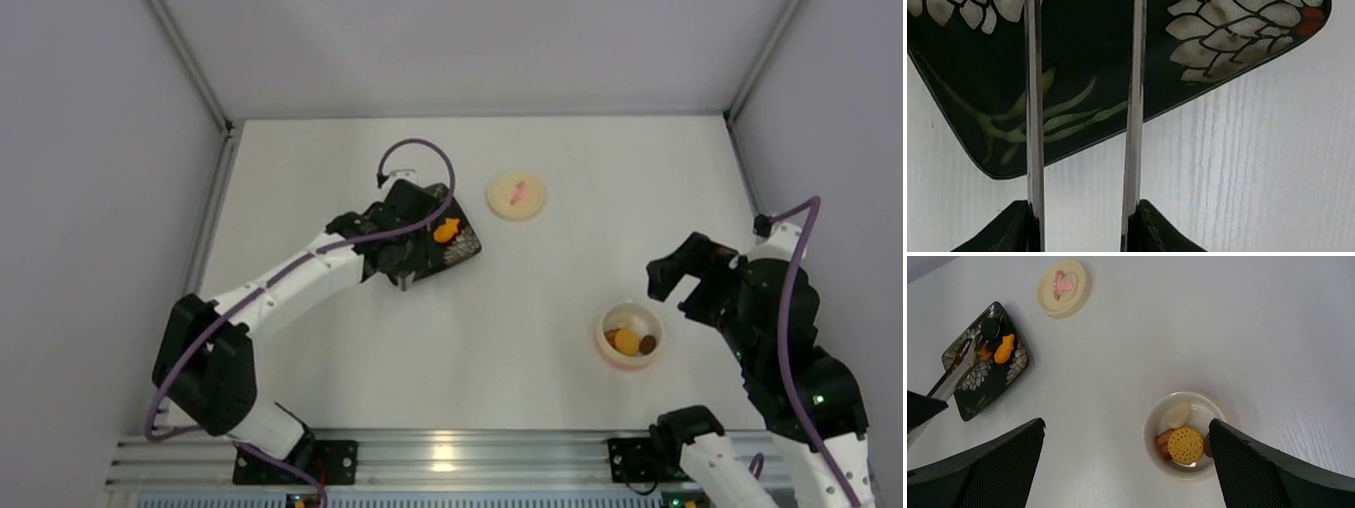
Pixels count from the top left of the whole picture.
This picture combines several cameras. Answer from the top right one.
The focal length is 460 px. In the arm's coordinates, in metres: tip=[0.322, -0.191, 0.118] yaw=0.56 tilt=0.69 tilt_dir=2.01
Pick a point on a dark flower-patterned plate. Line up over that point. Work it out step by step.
Dark flower-patterned plate: pixel (1084, 47)
Where the gripper would land: (1068, 163)
Error right in the picture: about 0.010 m
Error up in the picture: about 0.056 m
Picture right, in the arm's axes = (cos(yaw), sin(yaw)) = (cos(0.56), sin(0.56)) = (0.847, 0.531)
Picture up, in the arm's axes = (-sin(yaw), cos(yaw)) = (-0.531, 0.847)
Move = error right * picture right + error up * picture up = 0.010 * (0.847, 0.531) + 0.056 * (-0.531, 0.847) = (-0.021, 0.053) m
Goal = tip + move = (0.322, -0.191) + (-0.021, 0.053) = (0.301, -0.138) m
Distance to move = sqrt((-0.021)^2 + 0.053^2) = 0.057 m
Lined up before moving (within 0.02 m)? 0.057 >= 0.02, so no
